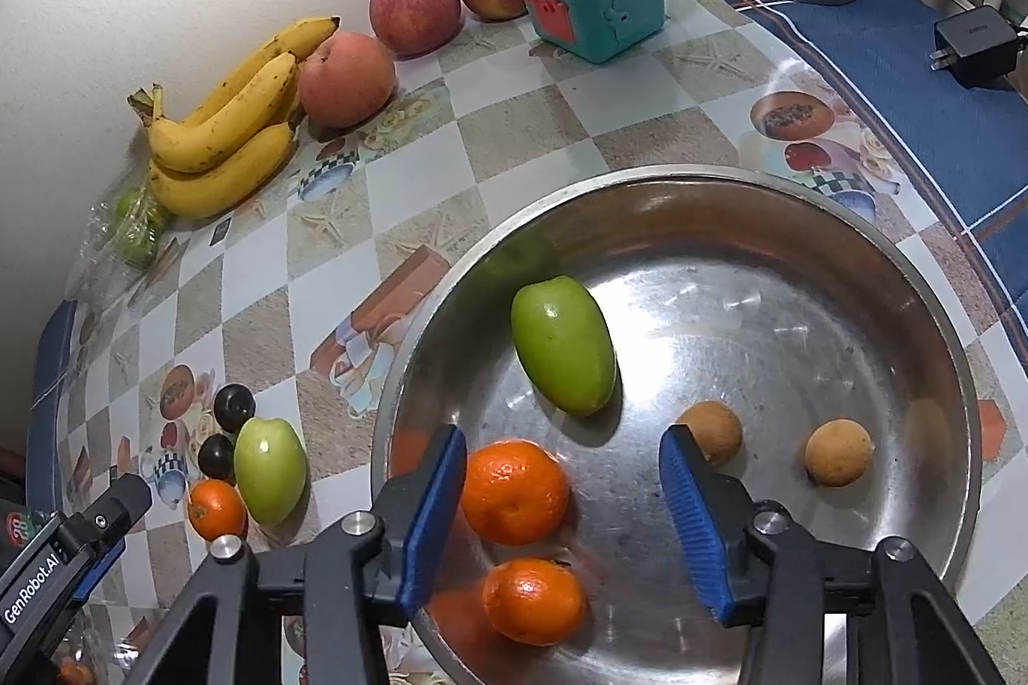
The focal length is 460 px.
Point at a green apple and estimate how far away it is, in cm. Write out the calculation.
Position in the image: (559, 328)
Edge pixels: (544, 282), (584, 415)
Apparent size = √((584 − 544)² + (415 − 282)²) = 139 px
Actual size ≈ 5.1 cm
Distance from the camera = focal length × actual size ÷ apparent size = 460 × 5.1 ÷ 139 = 16.9 cm
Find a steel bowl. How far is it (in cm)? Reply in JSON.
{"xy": [738, 287], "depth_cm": 18.7}
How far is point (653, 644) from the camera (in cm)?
14.2
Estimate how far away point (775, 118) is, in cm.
21.7
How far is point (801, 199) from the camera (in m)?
0.163
